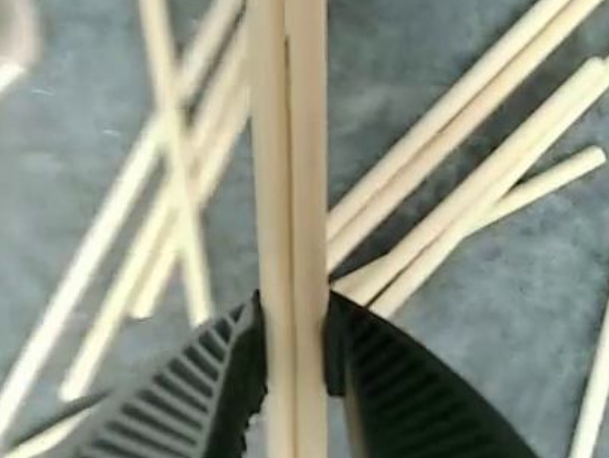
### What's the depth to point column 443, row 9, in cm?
17.8 centimeters

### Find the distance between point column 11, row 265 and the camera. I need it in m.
0.196 meters

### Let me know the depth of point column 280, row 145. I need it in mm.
112 millimeters

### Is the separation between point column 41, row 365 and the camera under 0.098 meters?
No

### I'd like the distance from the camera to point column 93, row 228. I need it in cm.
19.4 centimeters

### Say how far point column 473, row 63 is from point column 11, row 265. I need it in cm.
14.1 centimeters

